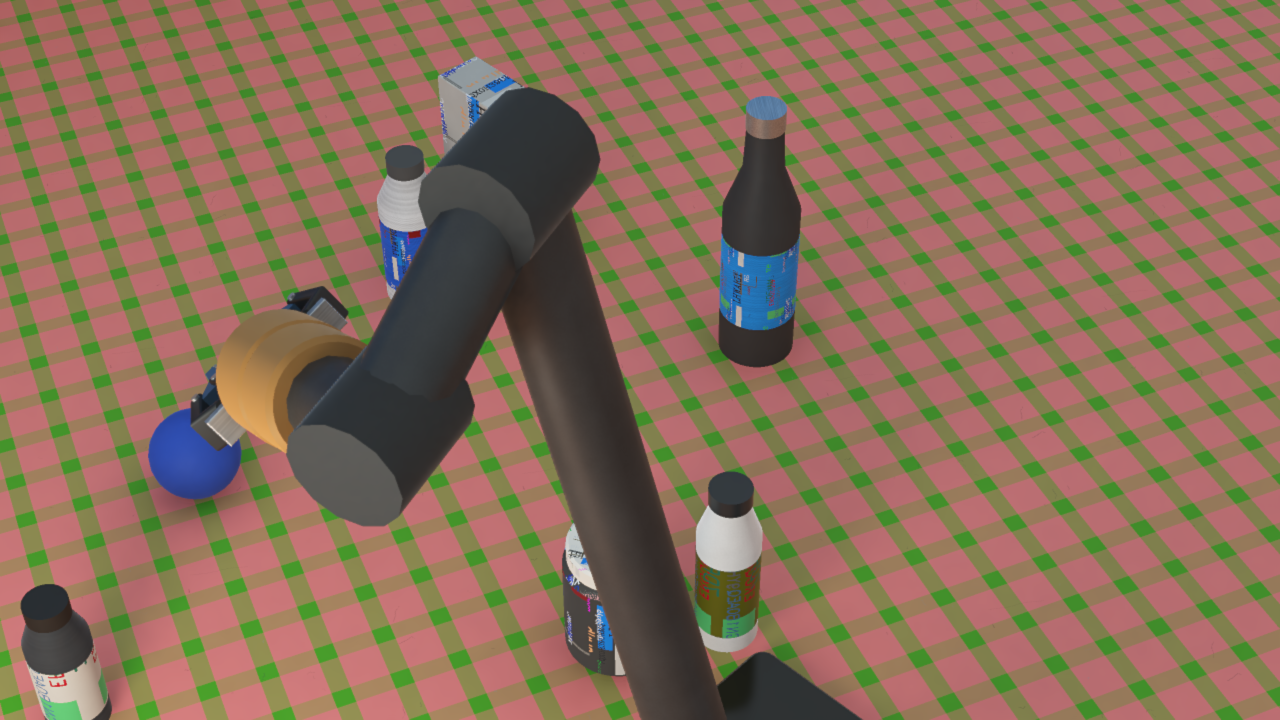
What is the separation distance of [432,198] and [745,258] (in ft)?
2.15

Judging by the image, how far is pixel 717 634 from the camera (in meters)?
1.40

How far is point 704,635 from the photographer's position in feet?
4.63

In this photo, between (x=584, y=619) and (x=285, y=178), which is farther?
(x=285, y=178)

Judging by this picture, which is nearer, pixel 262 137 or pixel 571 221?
pixel 571 221

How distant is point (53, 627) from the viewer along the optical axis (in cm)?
129.6

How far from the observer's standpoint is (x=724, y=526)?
133.8cm

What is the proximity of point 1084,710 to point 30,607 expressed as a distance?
0.69m

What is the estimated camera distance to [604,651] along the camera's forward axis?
1376 millimetres

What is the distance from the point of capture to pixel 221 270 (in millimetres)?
1714

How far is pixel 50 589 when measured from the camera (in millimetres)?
1307

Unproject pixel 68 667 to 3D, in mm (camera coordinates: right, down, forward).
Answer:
(-367, 198, 1315)

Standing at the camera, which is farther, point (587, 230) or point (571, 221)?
point (587, 230)

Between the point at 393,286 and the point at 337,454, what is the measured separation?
788 mm

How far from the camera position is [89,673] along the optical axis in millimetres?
1333

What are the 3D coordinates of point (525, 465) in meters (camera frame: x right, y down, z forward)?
(-0.087, 0.080, 1.547)

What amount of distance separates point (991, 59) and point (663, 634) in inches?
39.81
